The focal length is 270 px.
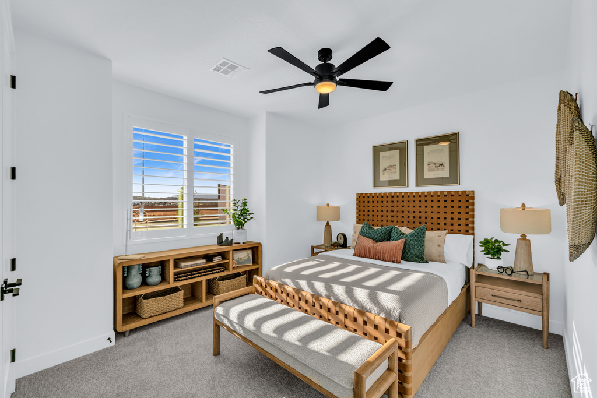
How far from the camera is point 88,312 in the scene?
2459 mm

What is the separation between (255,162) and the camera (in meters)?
4.21

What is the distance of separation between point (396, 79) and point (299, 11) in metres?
1.46

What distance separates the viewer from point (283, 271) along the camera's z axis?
2.79 meters

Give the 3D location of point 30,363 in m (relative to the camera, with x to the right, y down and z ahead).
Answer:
(-2.13, 1.31, 2.15)

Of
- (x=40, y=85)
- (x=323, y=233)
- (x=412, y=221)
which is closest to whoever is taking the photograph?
(x=40, y=85)

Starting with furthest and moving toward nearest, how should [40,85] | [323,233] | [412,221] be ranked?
[323,233]
[412,221]
[40,85]

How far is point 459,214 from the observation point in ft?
11.1

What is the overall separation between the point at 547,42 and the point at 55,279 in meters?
4.60

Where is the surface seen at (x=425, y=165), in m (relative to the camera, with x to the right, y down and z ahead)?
(1.75, -0.46, 3.71)

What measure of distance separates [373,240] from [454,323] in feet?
3.84

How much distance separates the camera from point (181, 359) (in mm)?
2354

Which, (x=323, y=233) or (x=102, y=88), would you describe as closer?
(x=102, y=88)

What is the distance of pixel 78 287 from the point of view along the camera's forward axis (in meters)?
2.40

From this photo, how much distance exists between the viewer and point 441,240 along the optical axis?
3.19 m

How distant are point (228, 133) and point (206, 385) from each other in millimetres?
3222

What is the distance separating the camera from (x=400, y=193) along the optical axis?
3.91 m

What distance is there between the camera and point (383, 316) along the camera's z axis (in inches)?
77.5

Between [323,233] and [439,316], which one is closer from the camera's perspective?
[439,316]

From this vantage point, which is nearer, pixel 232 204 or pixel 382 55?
pixel 382 55

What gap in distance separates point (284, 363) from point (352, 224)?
9.69ft

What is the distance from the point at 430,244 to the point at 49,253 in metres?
3.77

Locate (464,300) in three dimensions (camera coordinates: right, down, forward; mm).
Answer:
(1862, 1135, 3029)
